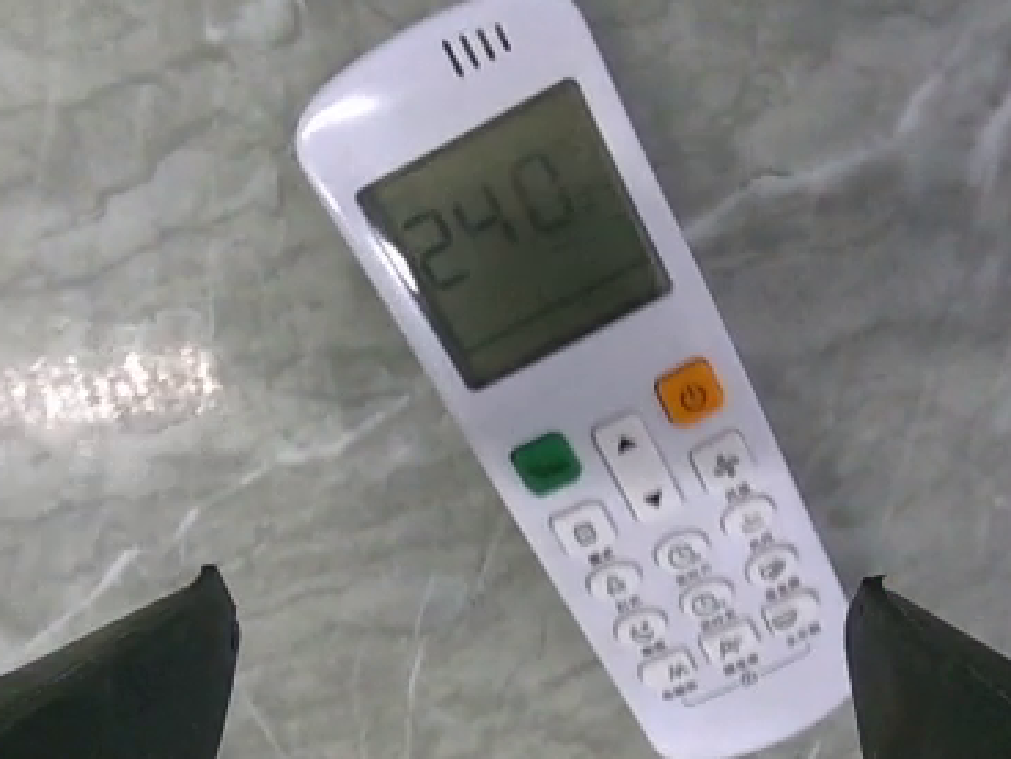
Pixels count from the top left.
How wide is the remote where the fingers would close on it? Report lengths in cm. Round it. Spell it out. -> five centimetres
